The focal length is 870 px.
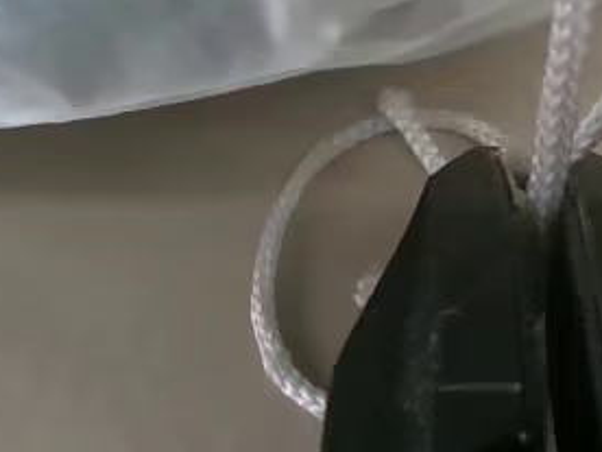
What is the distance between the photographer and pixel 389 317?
6.9 centimetres

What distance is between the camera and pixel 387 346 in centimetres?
6.7

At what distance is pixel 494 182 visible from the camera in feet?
0.26

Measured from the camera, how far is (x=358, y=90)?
0.370 ft

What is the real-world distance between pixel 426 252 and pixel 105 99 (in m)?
0.05

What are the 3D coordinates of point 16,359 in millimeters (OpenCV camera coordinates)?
(-34, 16, 112)

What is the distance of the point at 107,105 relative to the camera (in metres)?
0.11

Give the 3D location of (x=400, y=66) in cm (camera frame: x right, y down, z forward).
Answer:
(1.3, -2.1, 11.0)

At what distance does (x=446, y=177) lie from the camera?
7.9 cm

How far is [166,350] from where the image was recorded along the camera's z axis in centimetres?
10.8

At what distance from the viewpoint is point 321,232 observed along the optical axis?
111 millimetres

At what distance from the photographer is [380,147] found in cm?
11.3

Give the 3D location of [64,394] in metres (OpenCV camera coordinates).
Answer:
(-0.027, 0.019, 0.109)
